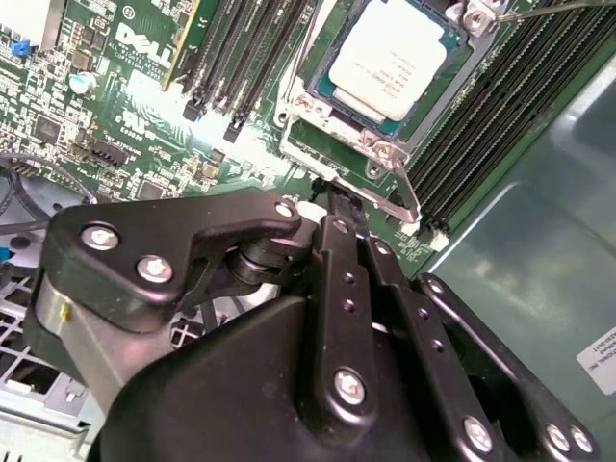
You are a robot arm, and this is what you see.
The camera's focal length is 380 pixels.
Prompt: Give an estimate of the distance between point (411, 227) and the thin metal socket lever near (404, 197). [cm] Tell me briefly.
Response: About 1.7cm.

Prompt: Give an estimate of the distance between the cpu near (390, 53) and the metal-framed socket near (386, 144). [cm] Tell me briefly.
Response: About 4.3cm.

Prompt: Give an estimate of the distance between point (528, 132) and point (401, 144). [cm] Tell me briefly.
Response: About 6.6cm.

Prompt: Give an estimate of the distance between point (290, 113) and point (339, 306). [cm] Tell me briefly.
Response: About 13.2cm.

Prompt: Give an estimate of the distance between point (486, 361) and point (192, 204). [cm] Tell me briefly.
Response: About 8.9cm.

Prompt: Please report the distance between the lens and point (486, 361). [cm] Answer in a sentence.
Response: Its depth is about 10.2cm.

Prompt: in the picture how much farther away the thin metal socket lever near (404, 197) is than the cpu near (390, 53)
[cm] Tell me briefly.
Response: Roughly 3.5cm farther from the camera.

